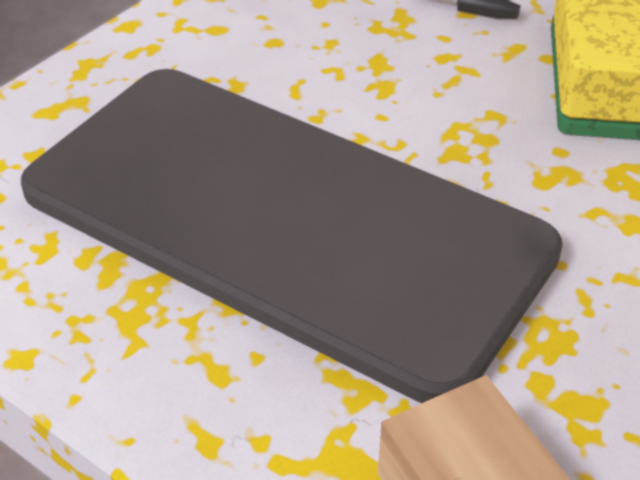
**Question:** What distance separates the spot at (327, 468) from the phone at pixel (301, 230) (centimeters)? Return JSON.
**Answer:** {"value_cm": 7}

**Question:** How far does the camera sit from the spot at (325, 336) (centimeters)? Return JSON.
**Answer:** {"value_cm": 26}

**Question:** Looking at this photo, what's the depth of the phone at pixel (301, 230) (centimeters)? Return JSON.
**Answer:** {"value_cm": 29}

**Question:** Say how far the spot at (32, 55) is from the spot at (467, 311). Give it in centimeters. Return JSON.
**Answer:** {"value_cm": 154}

**Question:** Guess how far the spot at (92, 198) is from the lens. Give it in centimeters. Return JSON.
**Answer:** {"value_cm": 29}

